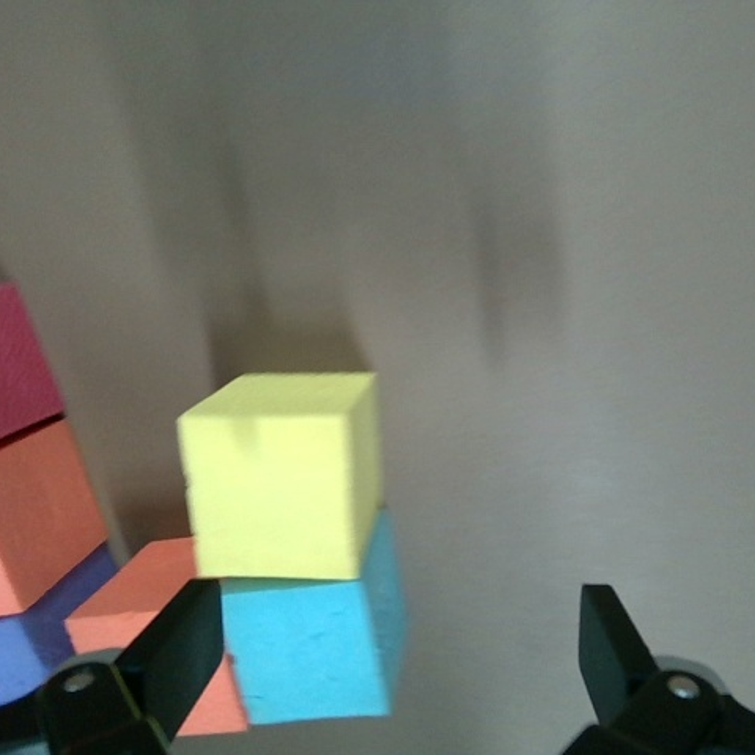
To move the view from the yellow foam cube at <280, 449> over to the purple block at <3, 656>, should the frame pan left or right?
left
Suppose a straight sweep across the picture passes the purple block at <3, 656> and then the yellow foam cube at <280, 449>. Does it end on the right or left side?
right
